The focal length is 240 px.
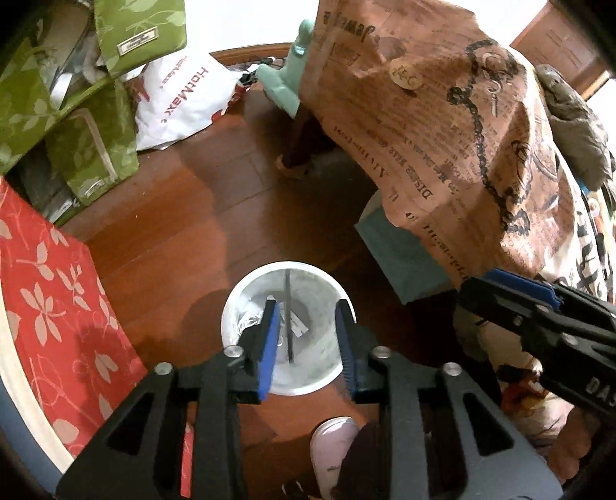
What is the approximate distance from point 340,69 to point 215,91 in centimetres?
39.9

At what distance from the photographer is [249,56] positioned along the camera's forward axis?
689 millimetres

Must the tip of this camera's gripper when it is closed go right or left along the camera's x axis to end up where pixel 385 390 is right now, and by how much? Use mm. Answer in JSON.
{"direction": "right", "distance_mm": 24}

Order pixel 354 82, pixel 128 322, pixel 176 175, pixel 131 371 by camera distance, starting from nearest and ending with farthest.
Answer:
1. pixel 354 82
2. pixel 131 371
3. pixel 128 322
4. pixel 176 175

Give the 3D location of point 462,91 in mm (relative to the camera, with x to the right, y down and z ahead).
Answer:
(160, -162, 165)

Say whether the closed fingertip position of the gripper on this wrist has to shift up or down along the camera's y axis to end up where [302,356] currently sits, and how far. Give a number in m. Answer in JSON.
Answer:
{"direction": "down", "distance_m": 0.168}

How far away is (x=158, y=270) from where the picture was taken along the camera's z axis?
1.401 ft

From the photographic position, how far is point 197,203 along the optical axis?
0.50m

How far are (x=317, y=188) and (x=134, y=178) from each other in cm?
48.6

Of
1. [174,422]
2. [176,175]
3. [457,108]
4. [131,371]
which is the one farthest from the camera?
[176,175]

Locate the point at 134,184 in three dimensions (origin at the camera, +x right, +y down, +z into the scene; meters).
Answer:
(-0.436, -0.161, 0.460)

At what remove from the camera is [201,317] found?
1.399 feet

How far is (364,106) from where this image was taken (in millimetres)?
262

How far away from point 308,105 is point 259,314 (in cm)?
39.6

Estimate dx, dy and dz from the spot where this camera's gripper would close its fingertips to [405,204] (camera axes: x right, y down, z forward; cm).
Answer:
(9.6, -7.8, 8.6)

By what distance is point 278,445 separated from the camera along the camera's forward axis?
375 mm

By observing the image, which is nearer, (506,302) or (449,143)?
(506,302)

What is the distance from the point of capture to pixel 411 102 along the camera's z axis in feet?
0.71

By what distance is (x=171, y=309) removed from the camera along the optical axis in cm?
41.2

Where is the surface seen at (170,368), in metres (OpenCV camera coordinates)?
(-0.048, 0.042, 0.064)

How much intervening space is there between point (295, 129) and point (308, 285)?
33.1 cm

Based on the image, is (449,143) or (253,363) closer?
(253,363)

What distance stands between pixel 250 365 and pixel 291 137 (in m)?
0.51

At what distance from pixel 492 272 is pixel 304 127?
1.416ft

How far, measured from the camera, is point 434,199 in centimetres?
20.3

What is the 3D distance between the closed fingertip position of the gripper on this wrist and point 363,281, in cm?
44.2

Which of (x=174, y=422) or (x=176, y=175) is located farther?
(x=176, y=175)
